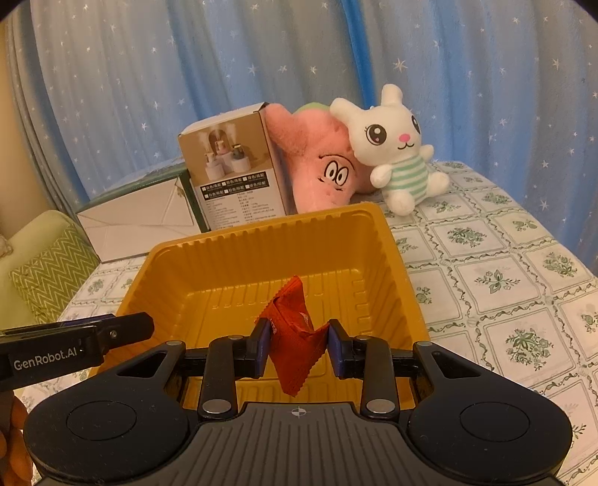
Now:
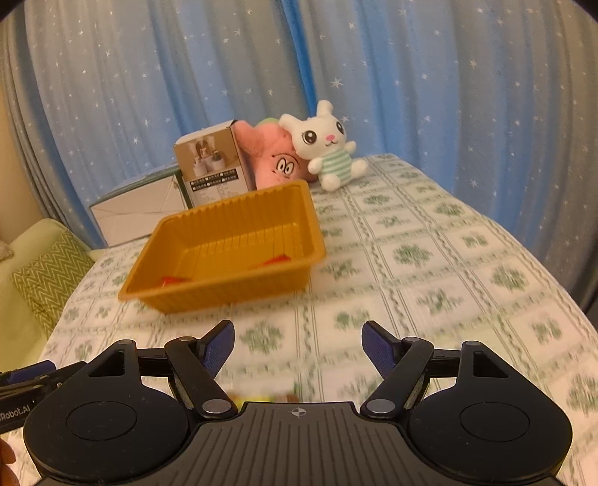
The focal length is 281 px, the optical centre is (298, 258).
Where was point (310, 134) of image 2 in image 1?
[378, 129]
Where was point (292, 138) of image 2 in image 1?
[349, 133]
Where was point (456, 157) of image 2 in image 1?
[528, 172]
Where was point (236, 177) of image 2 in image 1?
[265, 183]
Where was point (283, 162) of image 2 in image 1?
[334, 166]
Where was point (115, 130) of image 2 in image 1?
[121, 115]
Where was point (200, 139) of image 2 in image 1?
[215, 127]
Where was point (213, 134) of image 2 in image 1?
[233, 120]
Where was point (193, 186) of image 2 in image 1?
[204, 193]
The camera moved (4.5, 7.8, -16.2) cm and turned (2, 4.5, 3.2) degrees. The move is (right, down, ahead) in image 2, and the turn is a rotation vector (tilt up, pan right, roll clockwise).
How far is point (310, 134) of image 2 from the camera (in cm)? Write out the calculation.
Match in image 1: (378, 129)
Lens distortion: too large to triangulate
Estimated depth ≈ 50.8 cm
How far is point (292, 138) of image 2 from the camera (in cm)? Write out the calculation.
Match in image 1: (349, 133)
Lens distortion: too large to triangulate
Estimated depth ≈ 53.6 cm
